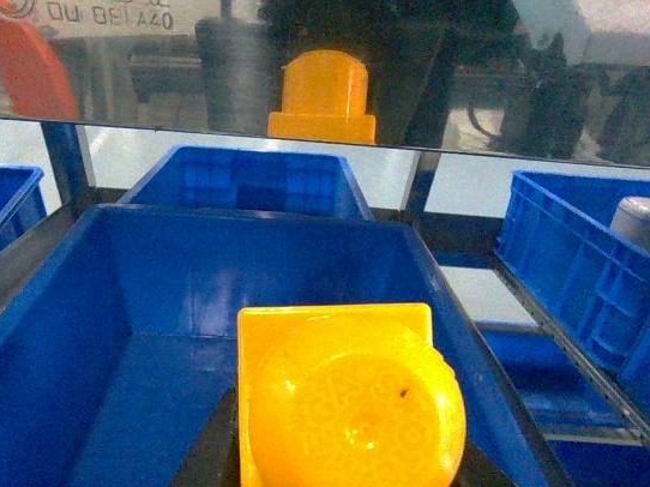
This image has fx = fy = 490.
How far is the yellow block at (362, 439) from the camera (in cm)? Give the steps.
True size ≈ 3.2 cm
Endpoints: (239, 439), (464, 439)
Apparent size = 464 - 239 = 225 px
Distance from the camera = focal length × true size / apparent size = 490 × 3.2 / 225 = 7.0 cm
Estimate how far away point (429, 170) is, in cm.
86.1
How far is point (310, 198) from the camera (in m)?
0.92
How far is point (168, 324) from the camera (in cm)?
61.1
